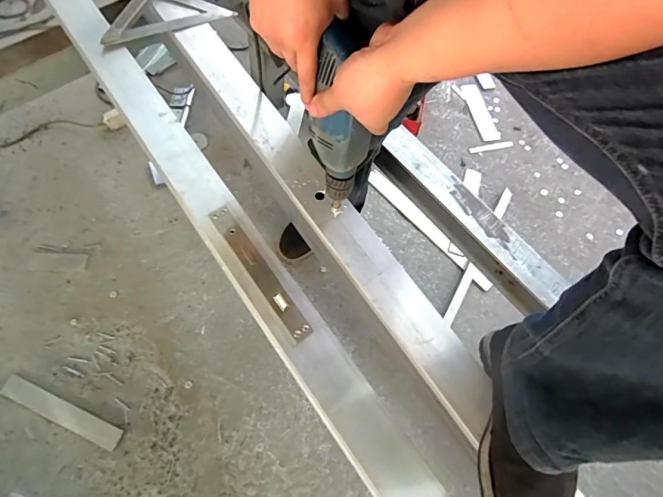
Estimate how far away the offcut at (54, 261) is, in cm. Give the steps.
Edge pixels: (29, 261), (86, 263)
Actual size ≈ 16.5 cm
Size in pixels = sqrt((86 - 29)^2 + (263 - 261)^2) = 57 px
Focal length ≈ 390 px
Depth = focal length * actual size / size in pixels = 390 * 16.5 / 57 = 112.9 cm
